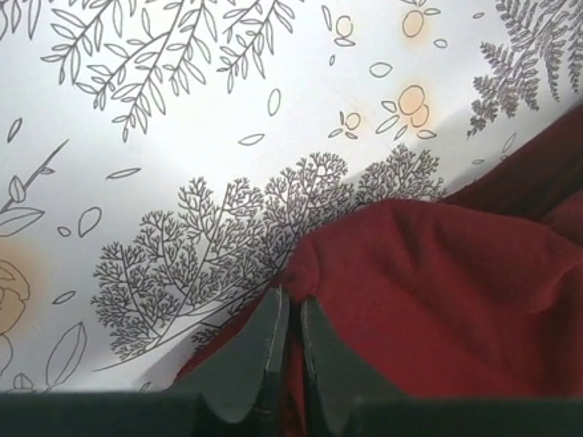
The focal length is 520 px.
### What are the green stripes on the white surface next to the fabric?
There are no green stripes; it has line-drawn leaves and branches.

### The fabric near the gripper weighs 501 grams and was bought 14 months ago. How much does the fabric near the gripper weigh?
501 grams

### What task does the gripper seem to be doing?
It seems to be handling or picking up a piece of fabric.

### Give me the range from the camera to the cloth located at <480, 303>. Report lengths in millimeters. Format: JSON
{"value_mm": 189}

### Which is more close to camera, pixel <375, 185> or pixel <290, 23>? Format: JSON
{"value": "pixel <290, 23>"}

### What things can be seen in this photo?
Dark red fabric, a white leaf-patterned surface, and dark gripper fingers.

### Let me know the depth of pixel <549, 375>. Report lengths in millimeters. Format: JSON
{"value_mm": 205}

